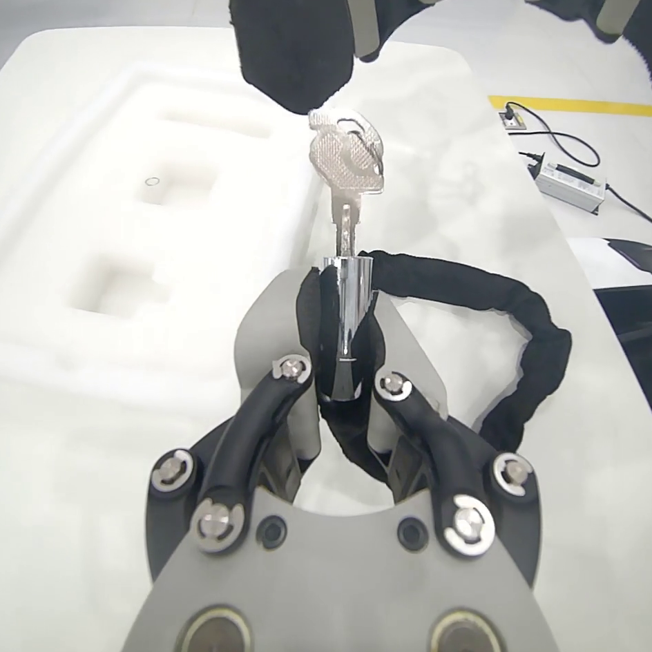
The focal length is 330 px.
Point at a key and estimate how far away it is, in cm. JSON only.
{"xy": [347, 146], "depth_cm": 10.7}
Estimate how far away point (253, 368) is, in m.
0.084
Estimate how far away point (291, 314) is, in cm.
9.2
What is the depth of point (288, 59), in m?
0.114
